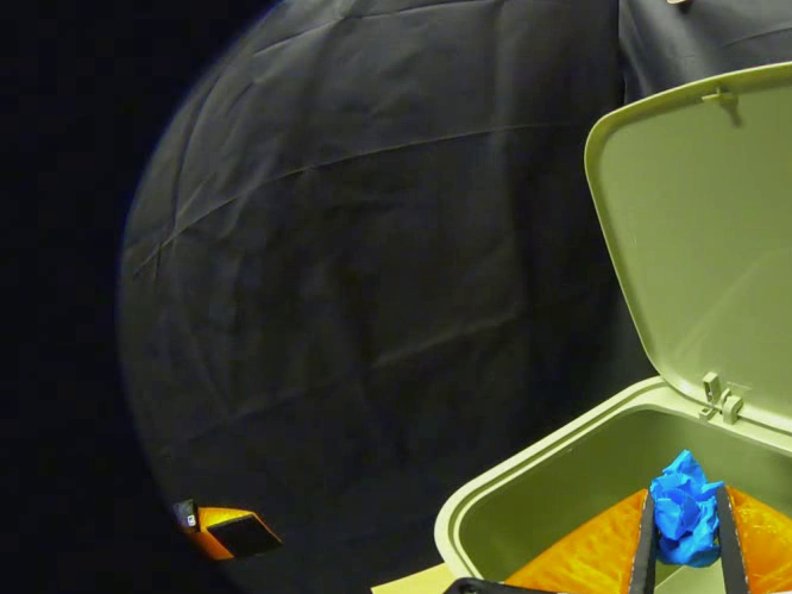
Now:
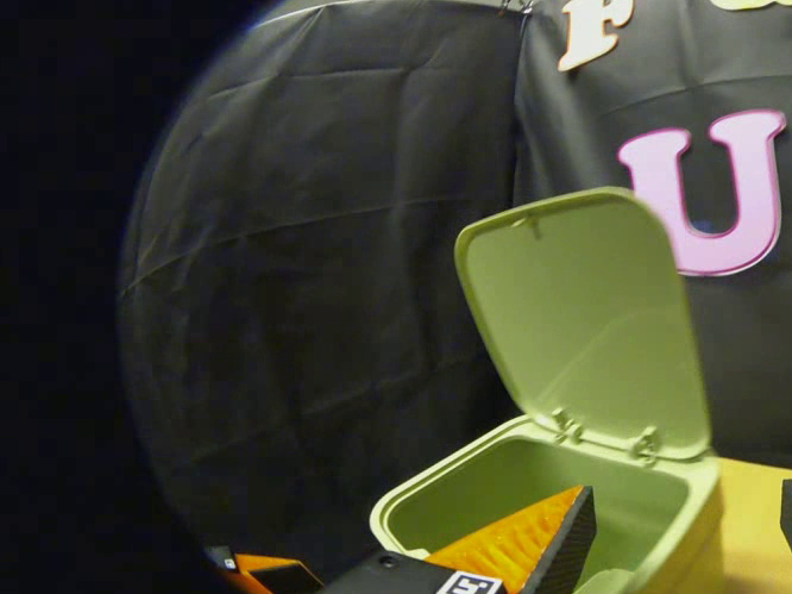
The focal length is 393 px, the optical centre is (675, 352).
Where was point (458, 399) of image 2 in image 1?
[556, 339]
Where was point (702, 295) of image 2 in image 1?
out of view
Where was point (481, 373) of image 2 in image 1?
[588, 315]
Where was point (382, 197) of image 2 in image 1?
[476, 126]
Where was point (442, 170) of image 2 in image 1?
[547, 97]
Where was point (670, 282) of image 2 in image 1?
moved
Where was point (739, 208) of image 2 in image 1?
out of view
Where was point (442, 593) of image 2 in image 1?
on the gripper
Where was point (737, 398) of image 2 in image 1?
out of view
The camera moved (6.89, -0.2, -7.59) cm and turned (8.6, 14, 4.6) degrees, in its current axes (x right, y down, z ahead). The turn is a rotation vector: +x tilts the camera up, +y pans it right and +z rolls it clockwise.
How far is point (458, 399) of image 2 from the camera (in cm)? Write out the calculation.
Same point in image 1: (556, 339)
Lens distortion: too large to triangulate
Estimated depth ≈ 78.7 cm
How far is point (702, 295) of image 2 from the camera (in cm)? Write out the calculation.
Same point in image 1: out of view, so can't triangulate
Estimated depth ≈ 71.1 cm
